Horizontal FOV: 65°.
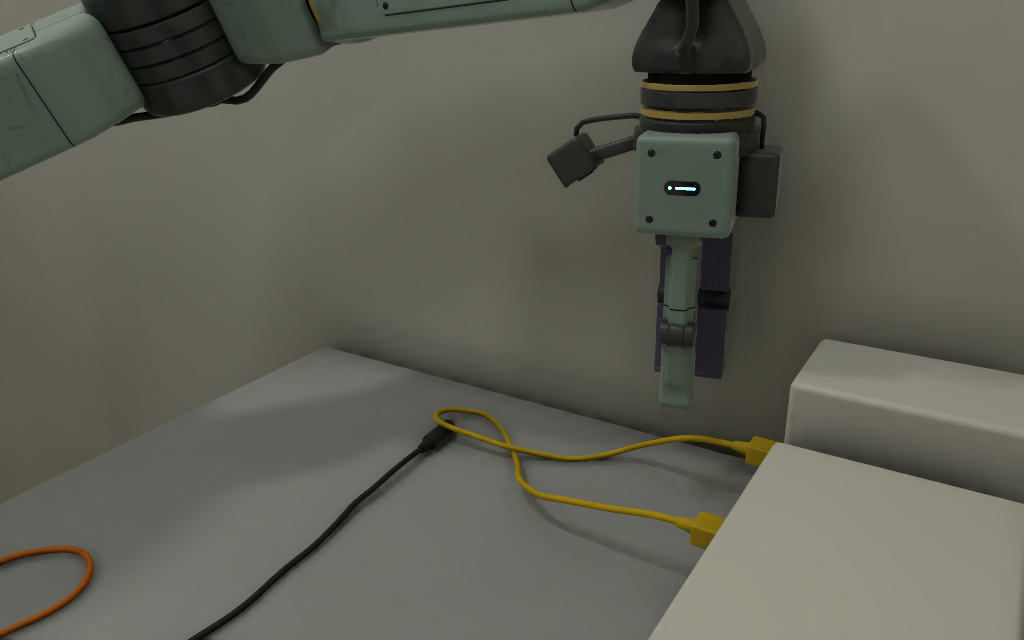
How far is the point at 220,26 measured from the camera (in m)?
0.53

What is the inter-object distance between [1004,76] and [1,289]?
1.24 metres

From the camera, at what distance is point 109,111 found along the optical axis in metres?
0.53

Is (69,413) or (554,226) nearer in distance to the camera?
(554,226)

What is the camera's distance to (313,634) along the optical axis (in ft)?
1.39

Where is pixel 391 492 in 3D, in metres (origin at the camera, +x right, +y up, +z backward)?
(-0.082, -0.117, -0.546)

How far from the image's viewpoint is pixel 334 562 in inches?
18.86

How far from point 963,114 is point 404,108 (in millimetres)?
404

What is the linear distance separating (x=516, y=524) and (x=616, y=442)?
124 millimetres

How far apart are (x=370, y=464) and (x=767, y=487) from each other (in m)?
0.30

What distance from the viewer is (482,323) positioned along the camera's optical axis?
27.11 inches

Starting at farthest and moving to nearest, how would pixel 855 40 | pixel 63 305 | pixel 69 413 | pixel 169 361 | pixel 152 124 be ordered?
1. pixel 69 413
2. pixel 63 305
3. pixel 169 361
4. pixel 152 124
5. pixel 855 40

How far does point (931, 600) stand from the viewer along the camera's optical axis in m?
0.32

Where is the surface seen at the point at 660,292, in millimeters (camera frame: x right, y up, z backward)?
(97, 18, -523)

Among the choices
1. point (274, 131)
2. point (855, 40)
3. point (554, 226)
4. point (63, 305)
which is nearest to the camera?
point (855, 40)

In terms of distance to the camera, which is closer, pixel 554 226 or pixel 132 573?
pixel 132 573

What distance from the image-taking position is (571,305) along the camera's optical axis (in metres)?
0.63

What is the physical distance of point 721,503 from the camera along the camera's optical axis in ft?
1.72

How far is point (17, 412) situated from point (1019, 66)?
1.38 m

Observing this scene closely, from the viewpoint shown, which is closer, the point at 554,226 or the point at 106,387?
the point at 554,226

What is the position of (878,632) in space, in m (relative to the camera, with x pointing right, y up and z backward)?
(0.137, -0.117, -0.301)

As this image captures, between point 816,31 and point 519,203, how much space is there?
0.804ft

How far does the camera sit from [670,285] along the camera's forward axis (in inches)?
17.91
